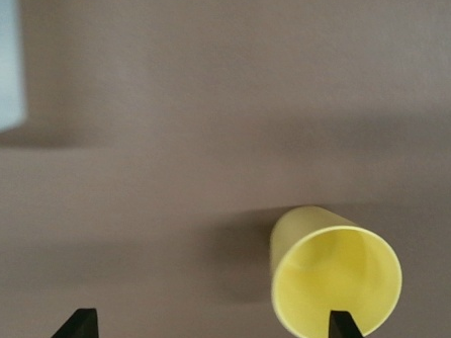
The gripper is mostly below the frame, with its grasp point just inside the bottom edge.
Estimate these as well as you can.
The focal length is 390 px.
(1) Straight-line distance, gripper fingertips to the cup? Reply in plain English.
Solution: 14.1 centimetres from the fingertips.
